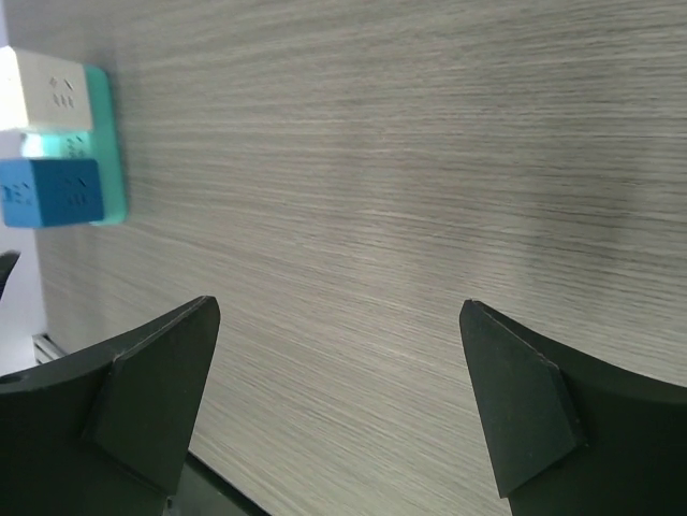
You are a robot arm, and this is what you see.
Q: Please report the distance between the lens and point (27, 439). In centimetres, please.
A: Around 6.1 centimetres.
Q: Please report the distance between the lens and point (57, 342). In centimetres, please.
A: Somewhere near 63.9 centimetres.
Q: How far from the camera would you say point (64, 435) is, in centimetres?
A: 6.9 centimetres.
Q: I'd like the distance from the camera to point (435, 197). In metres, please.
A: Maybe 0.223 metres.
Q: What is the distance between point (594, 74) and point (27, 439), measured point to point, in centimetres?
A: Close to 21.1 centimetres.
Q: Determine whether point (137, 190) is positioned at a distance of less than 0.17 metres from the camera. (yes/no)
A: No
